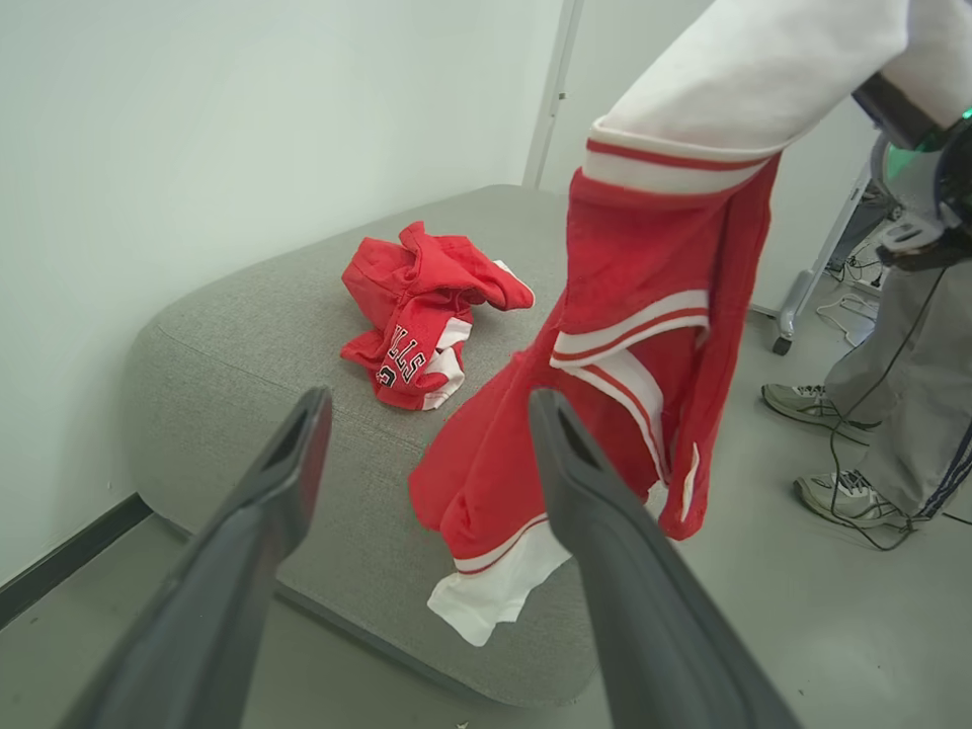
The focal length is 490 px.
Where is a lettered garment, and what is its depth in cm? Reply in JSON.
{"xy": [413, 315], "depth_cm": 40.0}
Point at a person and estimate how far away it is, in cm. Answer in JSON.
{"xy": [924, 405], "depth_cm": 77.6}
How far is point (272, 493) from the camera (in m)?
0.085
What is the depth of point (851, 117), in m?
1.312
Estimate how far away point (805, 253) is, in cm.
152.9
